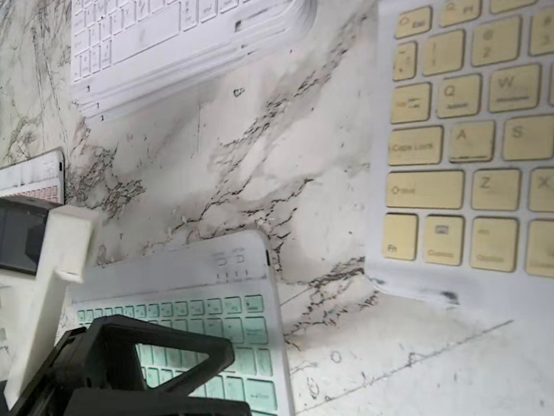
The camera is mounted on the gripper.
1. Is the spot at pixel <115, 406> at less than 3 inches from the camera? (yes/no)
No.
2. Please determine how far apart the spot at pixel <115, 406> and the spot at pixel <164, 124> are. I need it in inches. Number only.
7.7
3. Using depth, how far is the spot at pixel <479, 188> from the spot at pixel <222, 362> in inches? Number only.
6.0
